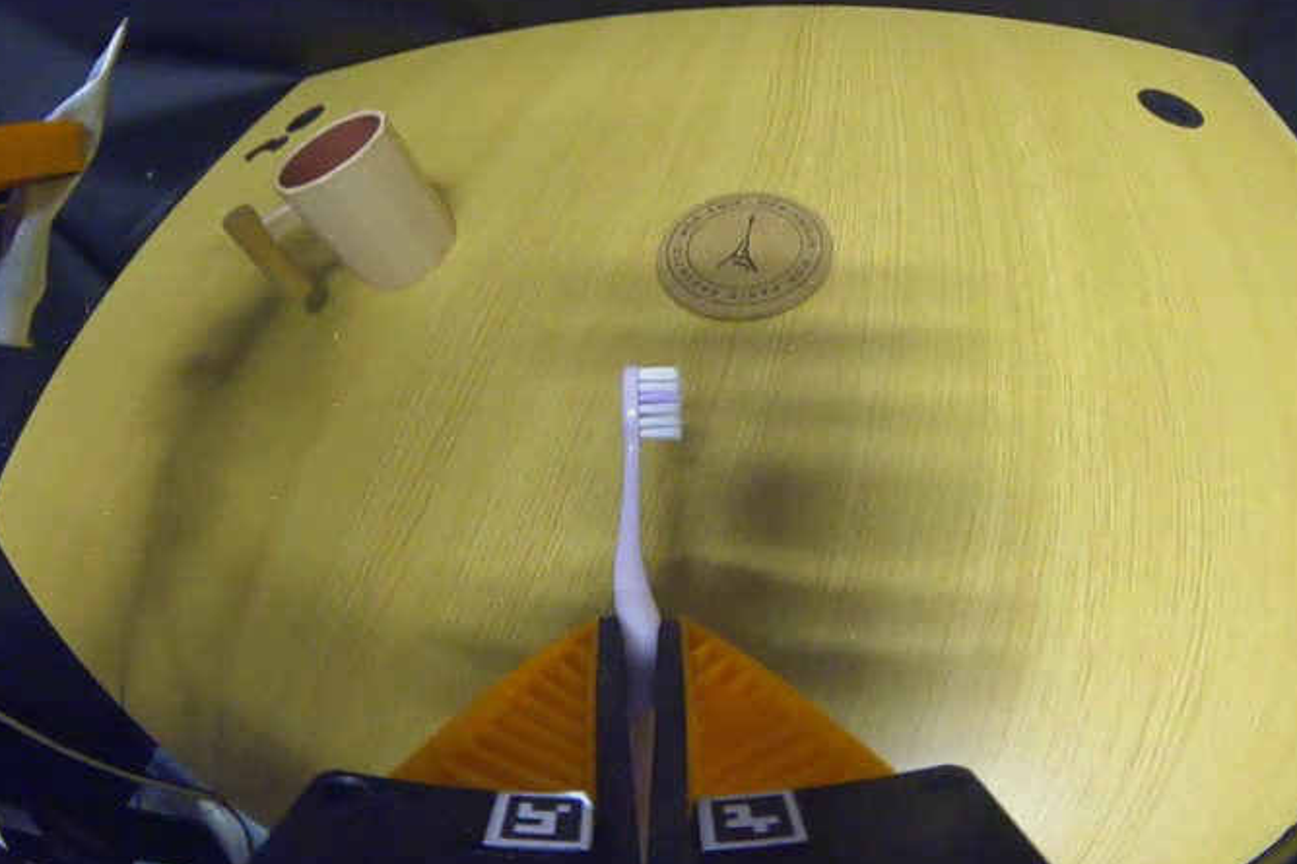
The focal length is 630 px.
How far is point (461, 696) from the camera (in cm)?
22.3
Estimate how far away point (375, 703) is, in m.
0.23
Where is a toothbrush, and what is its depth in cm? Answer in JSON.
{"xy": [631, 573], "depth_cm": 14.9}
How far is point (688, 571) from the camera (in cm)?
23.3
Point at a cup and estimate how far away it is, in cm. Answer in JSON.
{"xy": [364, 199], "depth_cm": 32.7}
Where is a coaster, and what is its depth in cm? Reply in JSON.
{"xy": [744, 255], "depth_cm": 32.1}
